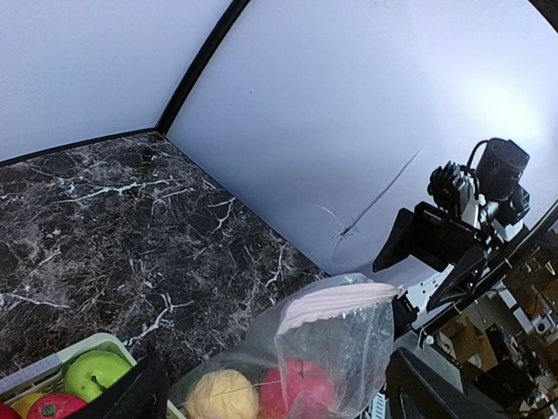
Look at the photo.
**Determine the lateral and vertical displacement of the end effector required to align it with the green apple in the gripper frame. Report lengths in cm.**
Left by 14.9 cm, down by 11.6 cm.

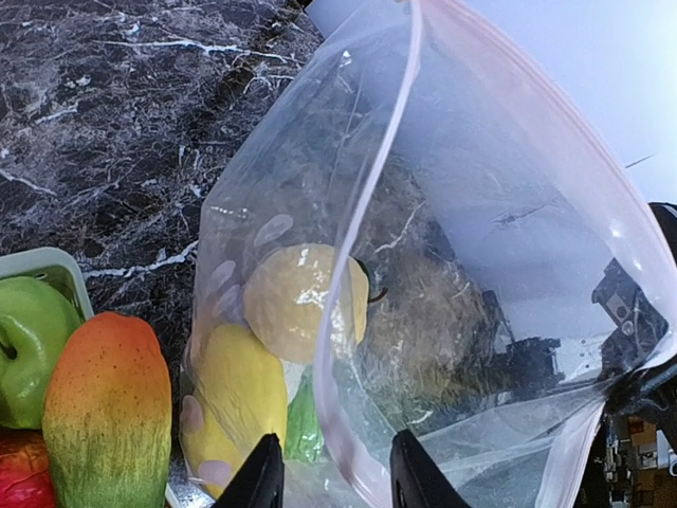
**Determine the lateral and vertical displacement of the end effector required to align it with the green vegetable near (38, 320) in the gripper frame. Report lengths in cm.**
Left by 13.6 cm, up by 0.8 cm.

